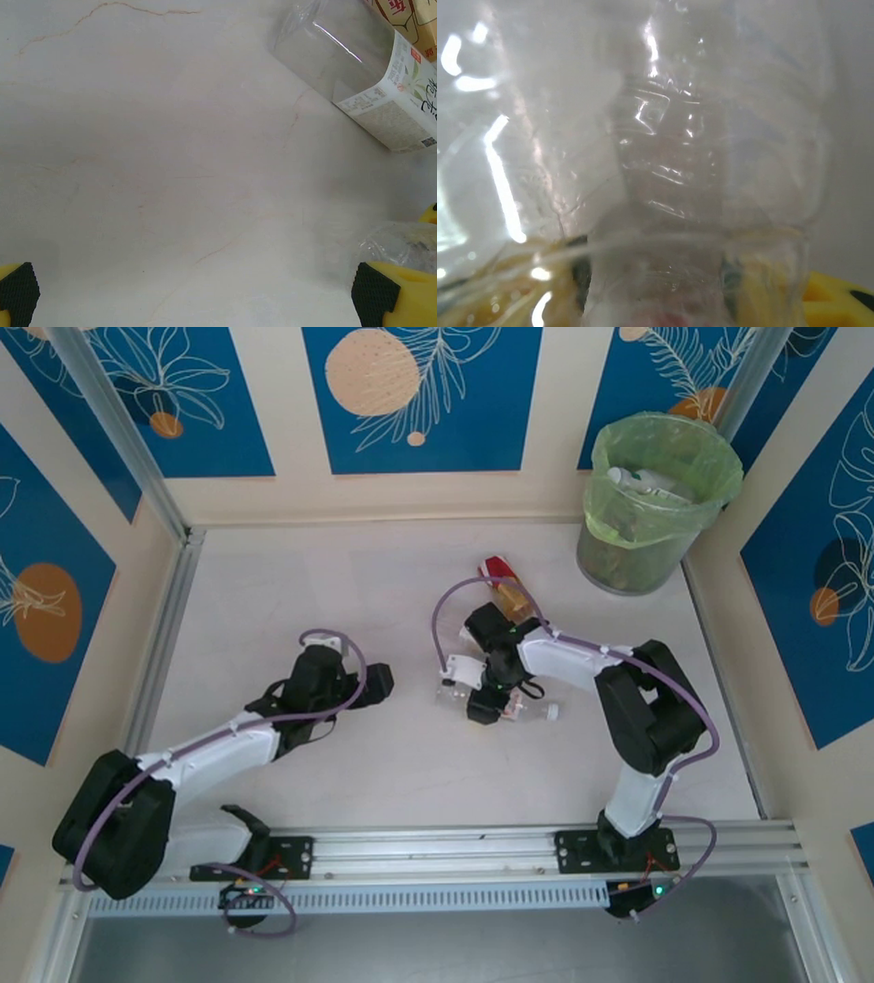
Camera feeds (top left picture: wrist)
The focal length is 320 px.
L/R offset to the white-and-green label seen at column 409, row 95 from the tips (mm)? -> Right 162 mm.
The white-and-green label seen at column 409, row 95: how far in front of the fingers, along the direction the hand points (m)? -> ~0.165 m.
